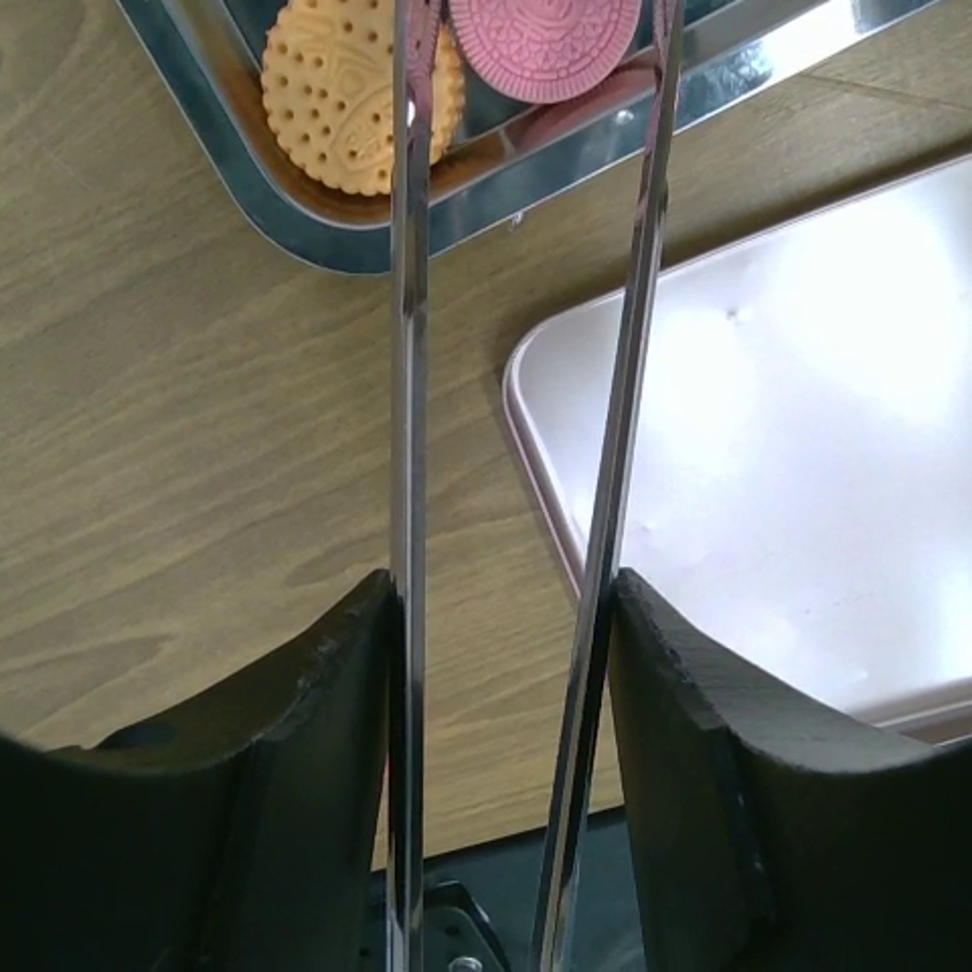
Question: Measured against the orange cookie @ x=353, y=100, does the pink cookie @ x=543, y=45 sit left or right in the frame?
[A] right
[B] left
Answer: [A]

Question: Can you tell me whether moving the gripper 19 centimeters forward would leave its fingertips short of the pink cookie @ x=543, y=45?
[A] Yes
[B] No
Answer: [B]

